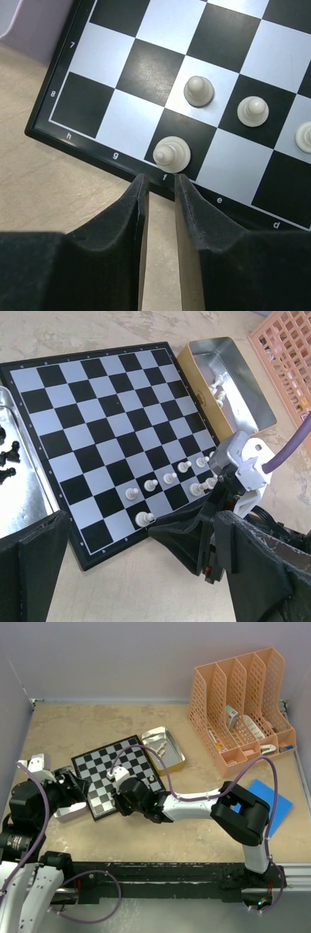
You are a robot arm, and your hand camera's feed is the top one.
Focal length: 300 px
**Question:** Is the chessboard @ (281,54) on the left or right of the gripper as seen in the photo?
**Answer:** For the chessboard @ (281,54), it's right.

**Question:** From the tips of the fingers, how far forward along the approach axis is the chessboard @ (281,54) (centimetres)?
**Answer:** 5.6cm forward.

